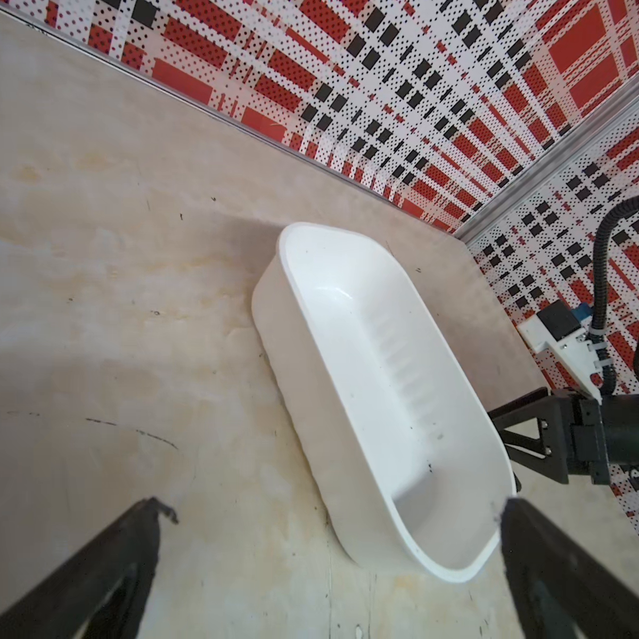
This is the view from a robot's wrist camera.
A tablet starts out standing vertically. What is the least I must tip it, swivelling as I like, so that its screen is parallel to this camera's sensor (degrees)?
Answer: 36°
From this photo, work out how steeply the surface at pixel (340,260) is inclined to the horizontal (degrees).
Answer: 82°
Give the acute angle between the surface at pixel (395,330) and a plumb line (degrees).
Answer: 8°
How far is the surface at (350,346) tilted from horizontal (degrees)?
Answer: 4°
